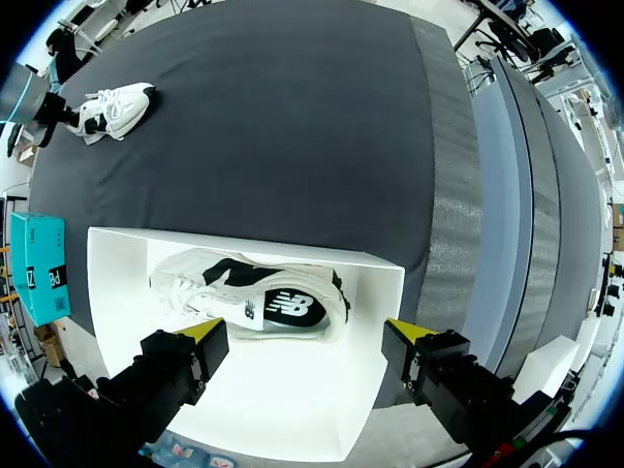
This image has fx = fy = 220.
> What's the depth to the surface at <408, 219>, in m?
0.324 m, roughly.
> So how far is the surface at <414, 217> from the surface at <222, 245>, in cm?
Approximately 28.3 cm.
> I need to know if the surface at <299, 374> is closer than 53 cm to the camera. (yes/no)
yes
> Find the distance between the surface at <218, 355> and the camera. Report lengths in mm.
Around 89 mm.
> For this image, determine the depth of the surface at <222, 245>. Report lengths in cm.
21.0 cm from the camera.
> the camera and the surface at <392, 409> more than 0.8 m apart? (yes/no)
no
